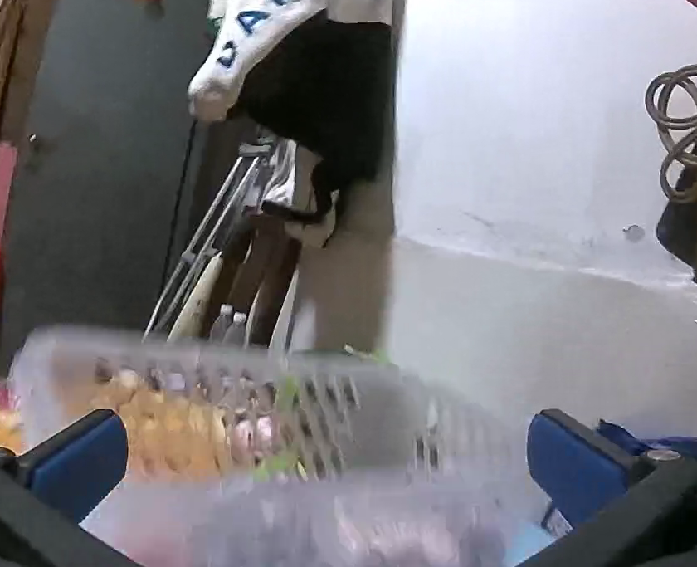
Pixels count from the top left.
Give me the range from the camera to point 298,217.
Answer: Around 151.2 cm.
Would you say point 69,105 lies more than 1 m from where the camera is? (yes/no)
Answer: Yes.
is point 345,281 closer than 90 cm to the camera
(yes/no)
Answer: No.
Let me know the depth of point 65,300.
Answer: It's 246.1 cm away.
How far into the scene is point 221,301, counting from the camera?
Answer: Around 184.8 cm.
